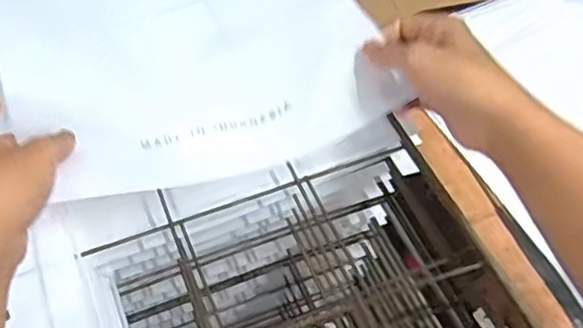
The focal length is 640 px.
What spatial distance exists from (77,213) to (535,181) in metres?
0.31

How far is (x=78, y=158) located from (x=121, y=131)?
0.131ft

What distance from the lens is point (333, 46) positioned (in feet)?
1.67

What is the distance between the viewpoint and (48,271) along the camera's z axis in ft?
1.42

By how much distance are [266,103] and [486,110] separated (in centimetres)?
16.1

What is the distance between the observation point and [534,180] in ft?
1.41

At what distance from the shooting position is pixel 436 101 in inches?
17.81

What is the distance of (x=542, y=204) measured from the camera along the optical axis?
43.0cm

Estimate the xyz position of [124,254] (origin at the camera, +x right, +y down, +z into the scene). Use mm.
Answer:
(-132, 72, 496)

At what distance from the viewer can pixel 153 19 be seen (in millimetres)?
560

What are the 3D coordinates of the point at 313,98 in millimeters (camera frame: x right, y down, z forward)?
(16, -52, 505)

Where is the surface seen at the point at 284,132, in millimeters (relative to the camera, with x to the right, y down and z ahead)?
(-6, -25, 502)

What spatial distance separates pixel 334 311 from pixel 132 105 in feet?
1.05

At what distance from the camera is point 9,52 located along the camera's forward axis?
1.638ft

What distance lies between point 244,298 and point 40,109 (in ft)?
1.06

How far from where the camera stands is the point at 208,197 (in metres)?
0.50

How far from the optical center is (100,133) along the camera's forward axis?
0.46 meters

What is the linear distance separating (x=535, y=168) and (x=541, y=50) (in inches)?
23.18
